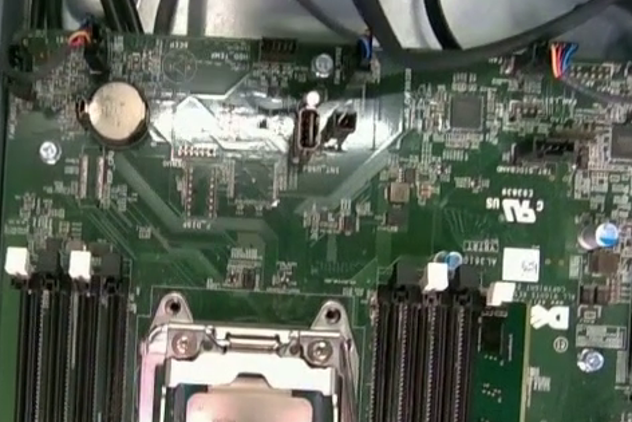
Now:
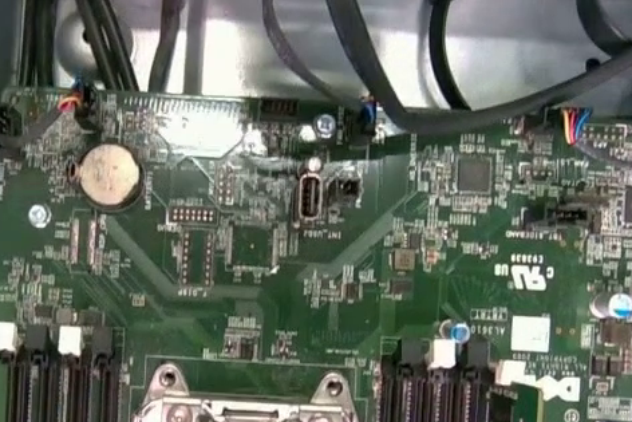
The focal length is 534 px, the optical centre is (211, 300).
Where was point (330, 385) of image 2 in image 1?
[328, 313]
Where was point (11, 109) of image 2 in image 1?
[23, 48]
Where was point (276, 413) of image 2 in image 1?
[277, 338]
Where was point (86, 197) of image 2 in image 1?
[94, 133]
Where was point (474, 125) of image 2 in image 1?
[467, 62]
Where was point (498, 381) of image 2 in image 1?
[489, 303]
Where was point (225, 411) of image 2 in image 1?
[228, 336]
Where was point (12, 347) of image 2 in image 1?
[25, 272]
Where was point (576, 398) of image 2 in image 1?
[565, 326]
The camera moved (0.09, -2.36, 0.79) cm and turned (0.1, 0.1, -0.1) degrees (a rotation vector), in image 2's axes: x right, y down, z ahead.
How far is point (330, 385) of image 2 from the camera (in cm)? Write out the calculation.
Same point in image 1: (328, 313)
Lens distortion: small
With the camera's turn undone = (328, 313) rotated by (-0.1, -0.1, 0.1) degrees = (327, 314)
Parallax in y = 314 - 385 = -71 px
Pixels from centre = 314 - 300 = 14 px
Depth = (focal length * move down - pixels from centre * move ahead) / parallax = (534 * (-2.36) - 14 * 0.79) / (-71) = (-1260.24 - 11.06) / (-71) = -1271.3 / (-71) = 17.9 cm
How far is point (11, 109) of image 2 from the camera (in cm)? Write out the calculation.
Same point in image 1: (23, 48)
Lens distortion: small
With the camera's turn undone = (23, 48) rotated by (-0.1, -0.1, 0.1) degrees = (23, 49)
Parallax in y = 49 - 109 = -60 px
Pixels from centre = 49 - 300 = -251 px
Depth = (focal length * move down - pixels from centre * move ahead) / parallax = (534 * (-2.36) - (-251) * 0.79) / (-60) = (-1260.24 - (-198.29)) / (-60) = -1061.95 / (-60) = 17.7 cm
